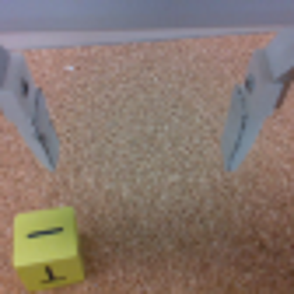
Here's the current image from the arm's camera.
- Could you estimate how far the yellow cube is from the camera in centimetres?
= 20.4
